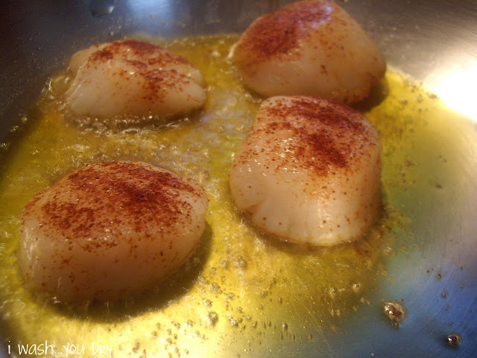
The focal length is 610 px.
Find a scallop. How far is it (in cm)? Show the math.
Pixel: (109, 232)
Endpoints: (19, 262), (206, 199)
Size in pixels = sqrt((206 - 19)^2 + (262 - 199)^2) = 197 px
Physical size: about 4.3 cm
Distance from the camera = focal length * physical size / size in pixels = 610 * 4.3 / 197 = 13.3 cm
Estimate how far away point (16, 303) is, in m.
0.134
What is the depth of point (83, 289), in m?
0.131
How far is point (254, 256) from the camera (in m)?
0.145
